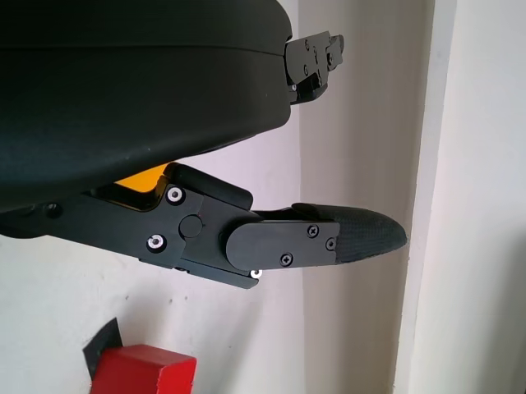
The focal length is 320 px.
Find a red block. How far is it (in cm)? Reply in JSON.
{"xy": [144, 372], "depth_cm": 18.0}
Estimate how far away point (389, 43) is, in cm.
44.7
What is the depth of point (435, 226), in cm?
51.7
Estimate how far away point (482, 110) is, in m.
0.449
